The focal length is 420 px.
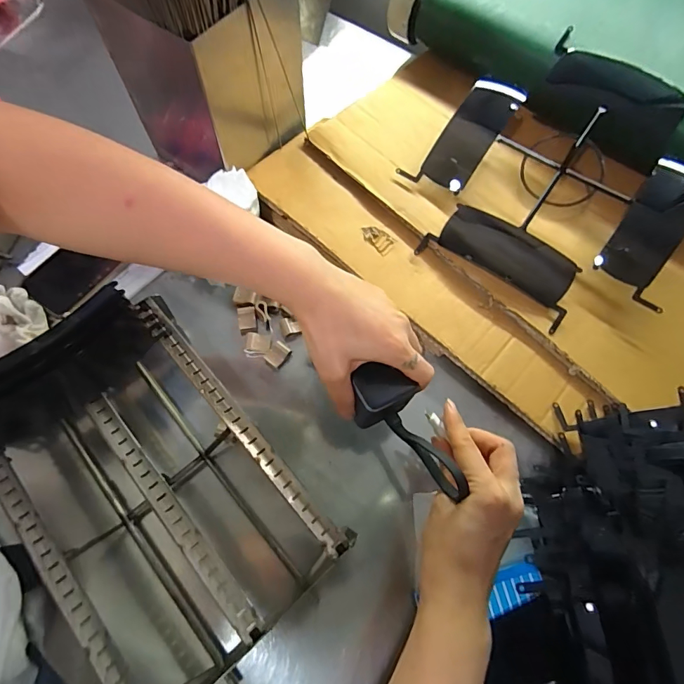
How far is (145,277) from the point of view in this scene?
1.628 ft

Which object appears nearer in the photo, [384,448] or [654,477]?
[654,477]

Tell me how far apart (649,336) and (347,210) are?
36.9 cm

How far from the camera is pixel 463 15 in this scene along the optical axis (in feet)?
1.806

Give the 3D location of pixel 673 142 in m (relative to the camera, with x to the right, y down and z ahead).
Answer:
(0.381, -0.230, 0.486)

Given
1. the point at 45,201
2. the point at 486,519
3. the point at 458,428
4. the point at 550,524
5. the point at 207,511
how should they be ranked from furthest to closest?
1. the point at 207,511
2. the point at 550,524
3. the point at 458,428
4. the point at 486,519
5. the point at 45,201

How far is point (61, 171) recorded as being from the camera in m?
0.254

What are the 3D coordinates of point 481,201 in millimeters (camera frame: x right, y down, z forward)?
(168, -169, 510)

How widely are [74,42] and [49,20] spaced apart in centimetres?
4.5

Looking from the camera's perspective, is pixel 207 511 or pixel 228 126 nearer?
pixel 207 511

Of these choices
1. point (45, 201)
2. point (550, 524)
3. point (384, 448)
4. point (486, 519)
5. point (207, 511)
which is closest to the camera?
point (45, 201)

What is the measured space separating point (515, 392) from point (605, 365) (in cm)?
10.6

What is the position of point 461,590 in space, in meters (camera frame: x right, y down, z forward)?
(0.082, 0.170, 0.289)

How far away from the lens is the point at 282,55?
1.586 ft

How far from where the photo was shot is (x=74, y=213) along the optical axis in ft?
0.888

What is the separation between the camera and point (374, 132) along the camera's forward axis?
56.1 centimetres

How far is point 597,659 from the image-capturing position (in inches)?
12.26

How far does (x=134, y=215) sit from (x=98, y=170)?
0.104 ft

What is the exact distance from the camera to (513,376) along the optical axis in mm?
446

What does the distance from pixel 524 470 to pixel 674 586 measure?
0.447 ft

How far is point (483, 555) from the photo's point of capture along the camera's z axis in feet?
0.968

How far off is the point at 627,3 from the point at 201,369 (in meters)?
0.657
